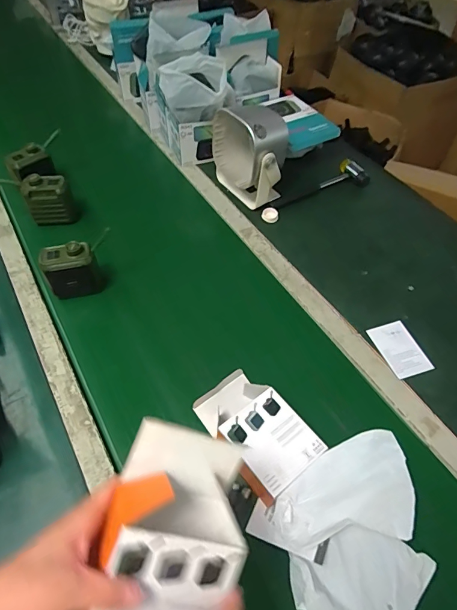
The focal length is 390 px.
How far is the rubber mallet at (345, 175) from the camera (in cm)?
88.6
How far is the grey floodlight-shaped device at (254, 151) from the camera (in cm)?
84.0
